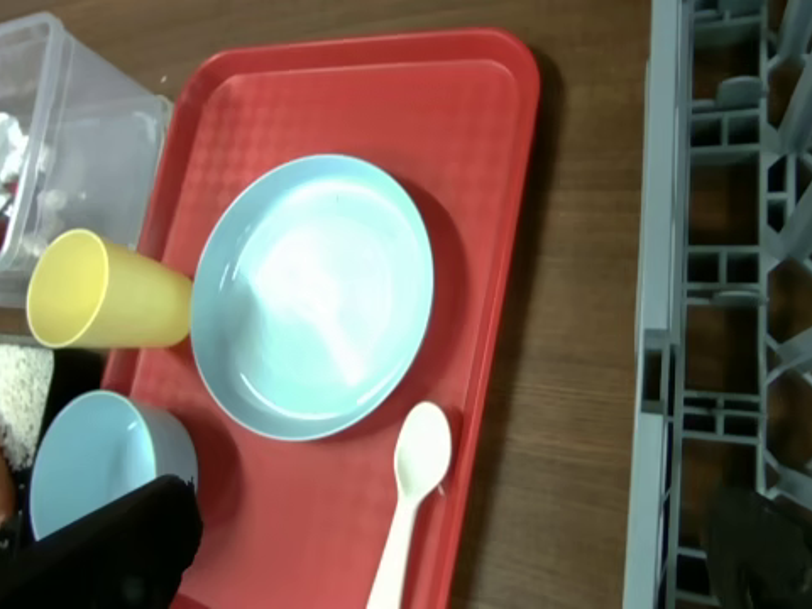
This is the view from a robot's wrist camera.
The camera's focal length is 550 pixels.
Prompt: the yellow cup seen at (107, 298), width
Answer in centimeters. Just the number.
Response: 6.6

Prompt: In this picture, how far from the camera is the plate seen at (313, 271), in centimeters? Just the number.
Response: 37.1

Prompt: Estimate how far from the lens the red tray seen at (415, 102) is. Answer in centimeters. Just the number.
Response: 36.8

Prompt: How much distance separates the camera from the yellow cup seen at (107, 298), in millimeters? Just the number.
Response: 331

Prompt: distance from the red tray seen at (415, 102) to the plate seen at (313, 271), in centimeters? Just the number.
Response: 13.3

